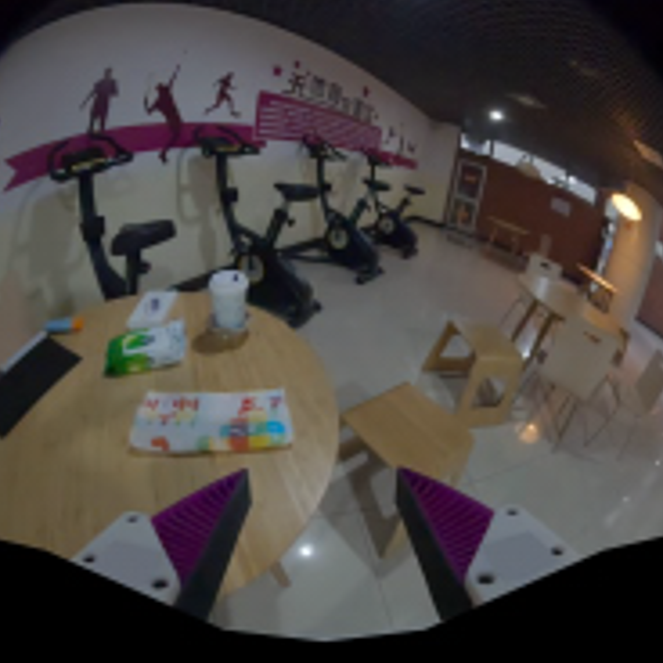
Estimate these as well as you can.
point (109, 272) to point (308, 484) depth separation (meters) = 0.97
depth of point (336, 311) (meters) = 2.72
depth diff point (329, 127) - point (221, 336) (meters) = 2.63
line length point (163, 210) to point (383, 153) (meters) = 3.98
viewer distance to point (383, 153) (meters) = 4.71
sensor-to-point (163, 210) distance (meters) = 2.13
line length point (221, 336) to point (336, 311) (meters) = 2.03
